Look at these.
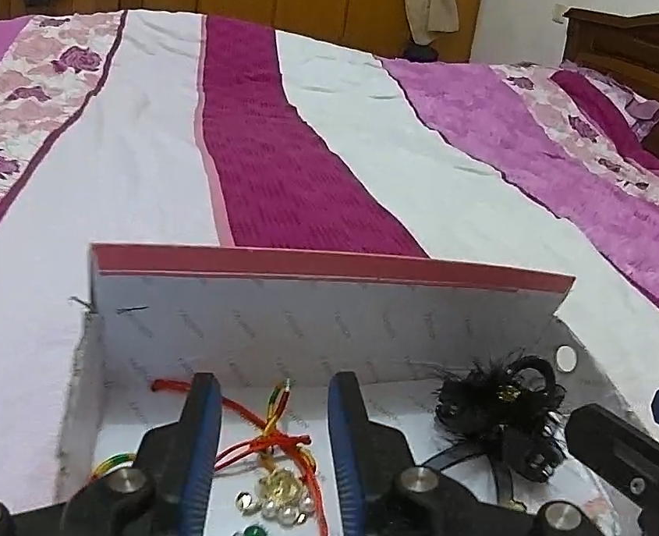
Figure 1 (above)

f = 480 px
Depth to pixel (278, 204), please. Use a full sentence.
From the viewpoint of this photo, pixel (278, 204) is 457 millimetres away.
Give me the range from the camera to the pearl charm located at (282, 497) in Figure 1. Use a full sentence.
Measured from the camera, the pearl charm located at (282, 497) in Figure 1 is 191 millimetres away.
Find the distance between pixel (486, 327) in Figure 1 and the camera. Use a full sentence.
Measured from the camera, pixel (486, 327) in Figure 1 is 272 millimetres away.
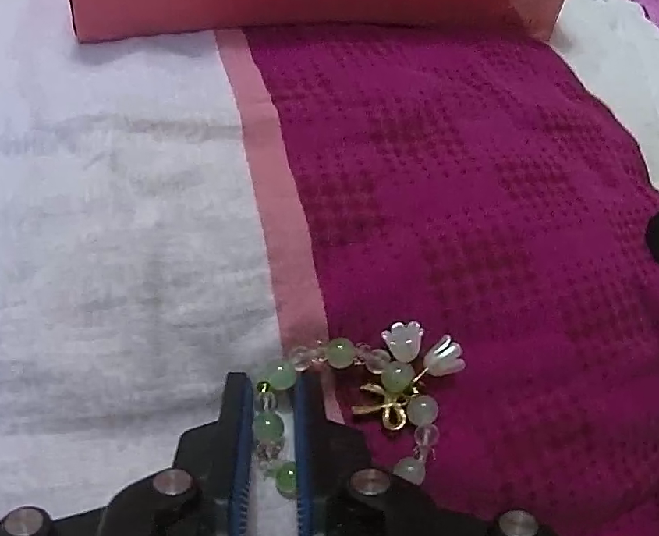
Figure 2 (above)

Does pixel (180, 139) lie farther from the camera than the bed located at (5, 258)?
yes
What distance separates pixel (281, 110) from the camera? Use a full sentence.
Pixel (281, 110) appears at a camera distance of 153 millimetres.
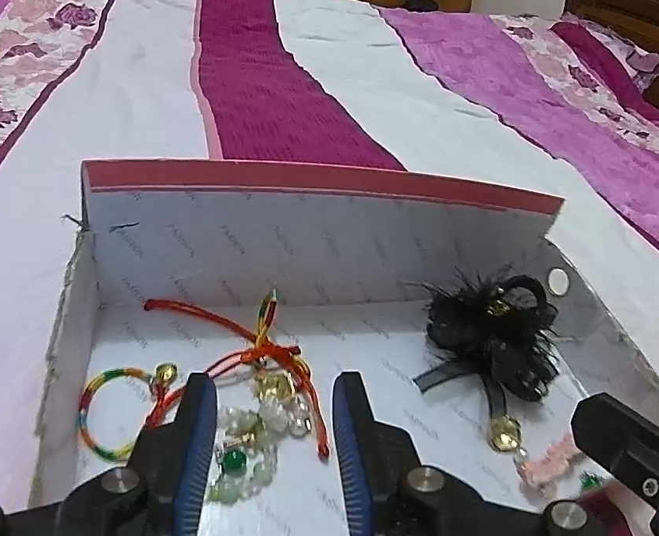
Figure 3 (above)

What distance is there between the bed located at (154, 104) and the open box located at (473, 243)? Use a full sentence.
The vector from the bed located at (154, 104) to the open box located at (473, 243) has a length of 394 millimetres.
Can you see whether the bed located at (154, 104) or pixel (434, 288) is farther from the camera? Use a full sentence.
Given the bed located at (154, 104) and pixel (434, 288), the farther one from the lens is the bed located at (154, 104).
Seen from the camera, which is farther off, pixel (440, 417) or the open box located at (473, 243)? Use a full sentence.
Given pixel (440, 417) and the open box located at (473, 243), the farther one from the lens is the open box located at (473, 243).
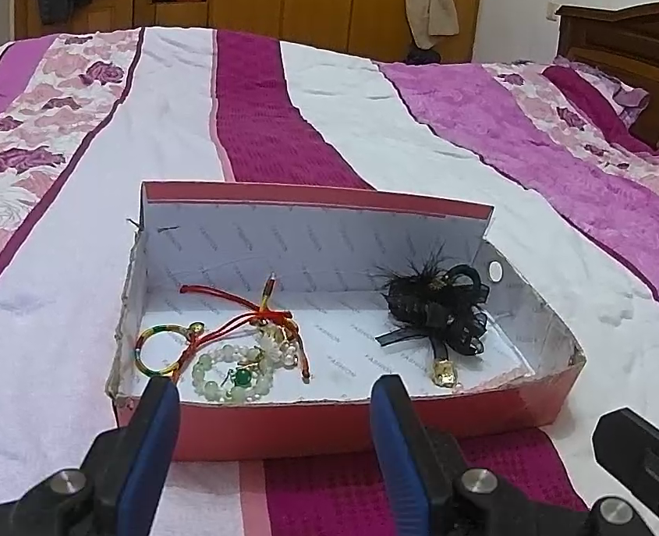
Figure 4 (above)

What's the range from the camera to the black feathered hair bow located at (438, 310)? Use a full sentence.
From where the picture was taken, the black feathered hair bow located at (438, 310) is about 318 millimetres away.
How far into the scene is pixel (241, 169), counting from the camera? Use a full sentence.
Pixel (241, 169) appears at a camera distance of 576 millimetres.
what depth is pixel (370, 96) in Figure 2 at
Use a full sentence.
The depth at pixel (370, 96) in Figure 2 is 166 millimetres.
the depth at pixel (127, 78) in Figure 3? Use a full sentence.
Pixel (127, 78) in Figure 3 lies at roughly 566 millimetres from the camera.
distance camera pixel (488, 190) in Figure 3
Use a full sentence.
The estimated depth of pixel (488, 190) in Figure 3 from the camera is 251 millimetres.
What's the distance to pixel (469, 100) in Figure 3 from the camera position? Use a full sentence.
Pixel (469, 100) in Figure 3 is at a depth of 781 millimetres.
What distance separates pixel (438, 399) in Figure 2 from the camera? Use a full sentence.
The distance from the camera to pixel (438, 399) in Figure 2 comes out to 112 millimetres.
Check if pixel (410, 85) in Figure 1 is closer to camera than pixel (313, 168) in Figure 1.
no
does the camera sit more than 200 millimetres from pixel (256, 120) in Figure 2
no
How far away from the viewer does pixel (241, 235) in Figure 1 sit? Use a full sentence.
The distance from the camera to pixel (241, 235) in Figure 1 is 394 millimetres.
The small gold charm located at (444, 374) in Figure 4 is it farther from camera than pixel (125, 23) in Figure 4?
no
